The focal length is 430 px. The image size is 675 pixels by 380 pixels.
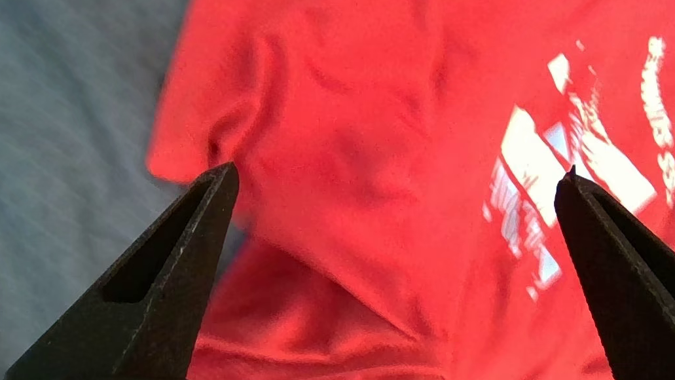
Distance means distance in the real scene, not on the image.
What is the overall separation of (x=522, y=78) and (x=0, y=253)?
21.3cm

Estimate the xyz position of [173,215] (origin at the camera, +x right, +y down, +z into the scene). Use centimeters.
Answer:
(-3.5, 0.5, 9.3)

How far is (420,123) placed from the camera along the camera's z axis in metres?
0.171

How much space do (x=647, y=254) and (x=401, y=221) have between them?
0.096 meters

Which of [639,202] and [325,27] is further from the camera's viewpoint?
[639,202]

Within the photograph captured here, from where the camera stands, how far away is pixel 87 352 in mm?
64

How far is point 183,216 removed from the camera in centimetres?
9.5

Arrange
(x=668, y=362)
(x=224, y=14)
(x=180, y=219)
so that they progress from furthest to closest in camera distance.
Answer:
(x=224, y=14) → (x=180, y=219) → (x=668, y=362)

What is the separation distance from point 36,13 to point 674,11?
310mm

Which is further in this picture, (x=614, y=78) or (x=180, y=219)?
(x=614, y=78)

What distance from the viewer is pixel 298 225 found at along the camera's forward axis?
15.5 centimetres

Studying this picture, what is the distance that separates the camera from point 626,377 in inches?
3.08

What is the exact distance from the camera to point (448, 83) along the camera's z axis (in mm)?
174

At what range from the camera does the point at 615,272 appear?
0.083 metres

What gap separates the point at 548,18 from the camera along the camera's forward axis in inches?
7.80

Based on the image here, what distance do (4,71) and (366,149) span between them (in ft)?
0.386

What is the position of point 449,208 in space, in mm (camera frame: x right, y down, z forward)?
(48, 8, 178)
